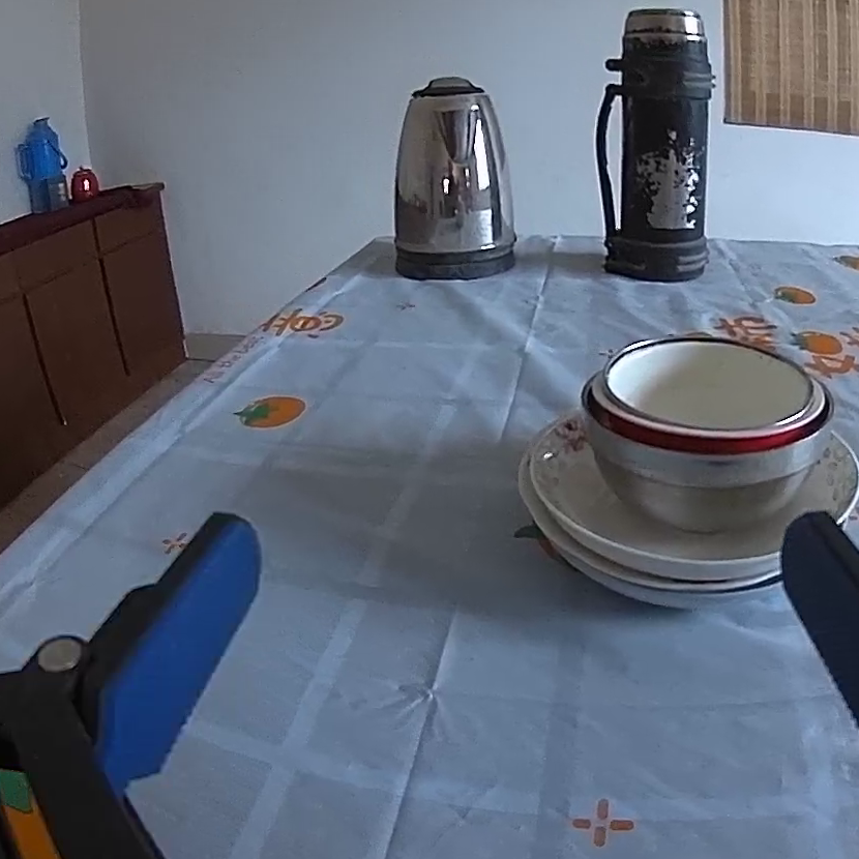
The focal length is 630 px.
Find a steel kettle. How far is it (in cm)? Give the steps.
Position in the image: (452, 184)
Opposite edges: (395, 179), (508, 176)
Size in pixels = sqrt((508 - 395)^2 + (179 - 176)^2) = 113 px
Actual size: about 14.6 cm
Depth = focal length * actual size / size in pixels = 630 * 14.6 / 113 = 81.4 cm
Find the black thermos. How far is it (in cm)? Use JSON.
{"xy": [659, 148], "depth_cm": 70.9}
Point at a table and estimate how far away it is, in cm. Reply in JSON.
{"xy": [433, 717], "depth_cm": 22.7}
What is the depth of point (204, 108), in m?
2.13
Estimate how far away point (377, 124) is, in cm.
206.0
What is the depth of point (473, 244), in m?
0.79
